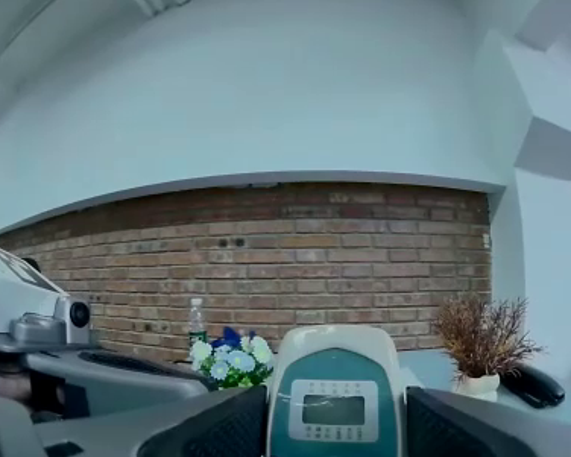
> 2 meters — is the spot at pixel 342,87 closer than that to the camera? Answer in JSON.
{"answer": true}
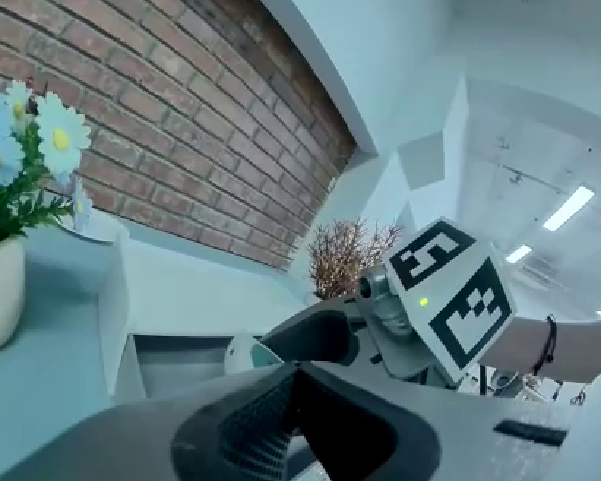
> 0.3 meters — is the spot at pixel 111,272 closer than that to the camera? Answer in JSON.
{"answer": true}
